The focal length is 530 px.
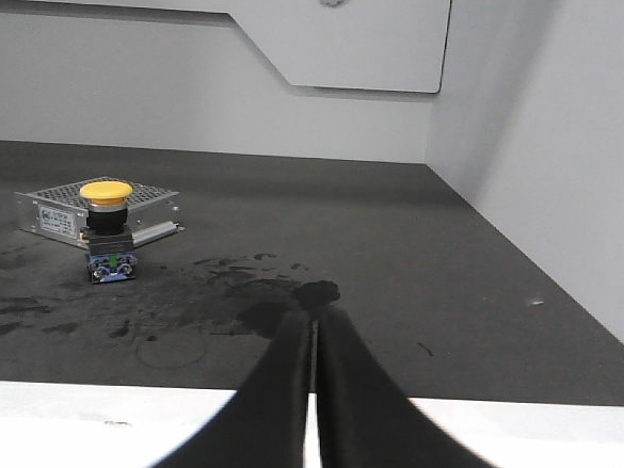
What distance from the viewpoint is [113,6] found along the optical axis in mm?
888

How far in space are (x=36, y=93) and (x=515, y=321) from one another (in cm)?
89.6

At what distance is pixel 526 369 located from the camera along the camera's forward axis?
0.34 metres

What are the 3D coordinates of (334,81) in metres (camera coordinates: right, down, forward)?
(0.039, -0.268, 0.918)

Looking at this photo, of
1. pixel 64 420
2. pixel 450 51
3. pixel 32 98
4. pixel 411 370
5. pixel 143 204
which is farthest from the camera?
pixel 32 98

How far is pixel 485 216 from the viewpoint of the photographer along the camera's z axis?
66.4 centimetres

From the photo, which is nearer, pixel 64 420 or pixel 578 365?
pixel 64 420

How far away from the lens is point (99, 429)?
9.46 inches

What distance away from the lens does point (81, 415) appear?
24.8cm

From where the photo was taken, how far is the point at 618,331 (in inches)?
15.41

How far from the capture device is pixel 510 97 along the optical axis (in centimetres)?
61.2

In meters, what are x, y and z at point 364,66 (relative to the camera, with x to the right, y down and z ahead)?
(0.091, -0.291, 0.909)

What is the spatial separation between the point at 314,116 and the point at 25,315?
68.0cm

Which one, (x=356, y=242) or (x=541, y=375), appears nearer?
(x=541, y=375)

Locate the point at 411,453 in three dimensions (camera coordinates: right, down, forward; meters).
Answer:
(0.012, 0.027, 0.067)

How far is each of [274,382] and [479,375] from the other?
280mm

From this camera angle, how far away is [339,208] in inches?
26.47

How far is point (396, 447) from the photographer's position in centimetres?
6.9

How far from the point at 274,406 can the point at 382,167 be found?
0.87 metres

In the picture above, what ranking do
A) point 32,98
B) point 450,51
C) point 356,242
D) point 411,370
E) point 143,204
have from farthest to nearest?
point 32,98 → point 450,51 → point 356,242 → point 143,204 → point 411,370

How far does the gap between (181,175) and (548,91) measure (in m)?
0.51

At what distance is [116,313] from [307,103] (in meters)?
0.66

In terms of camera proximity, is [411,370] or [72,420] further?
[411,370]
